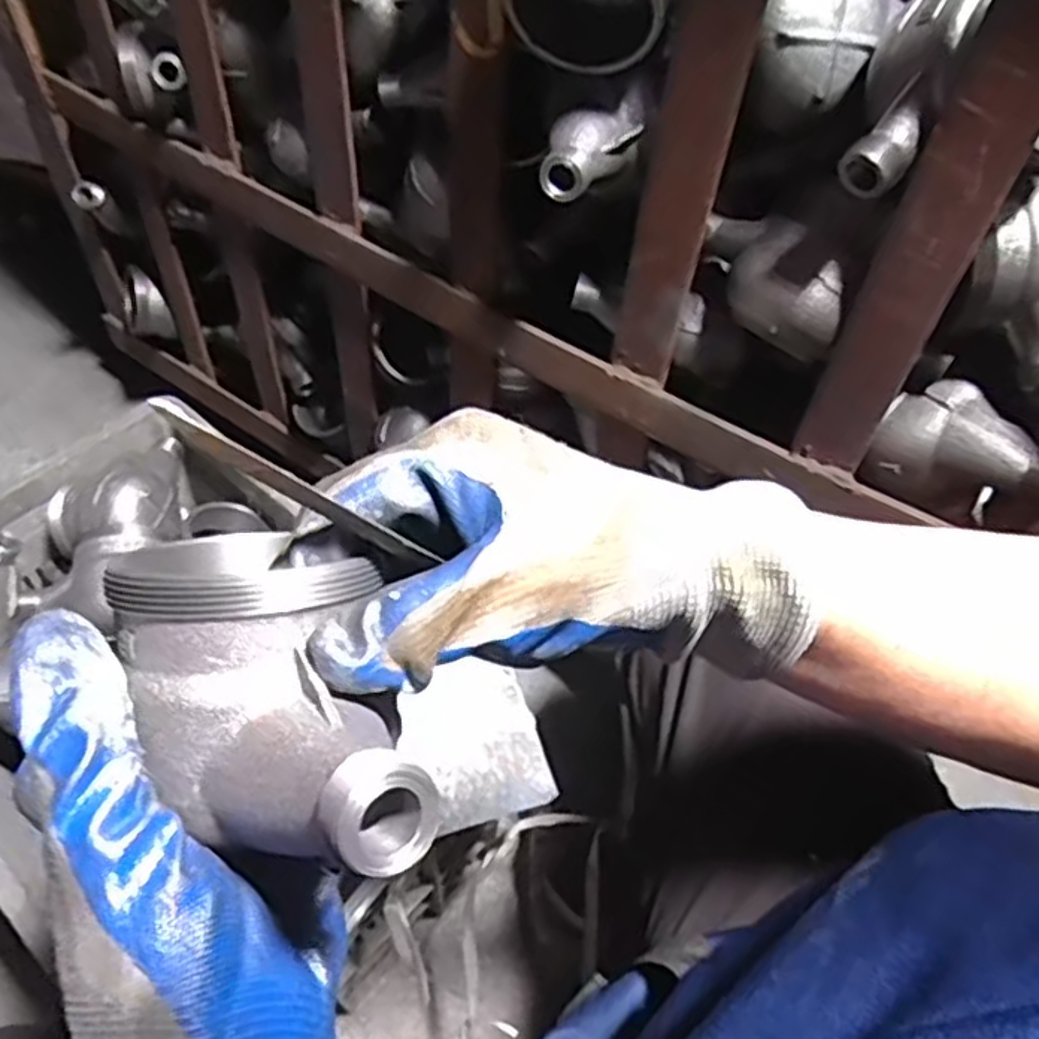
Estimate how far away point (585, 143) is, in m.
0.45
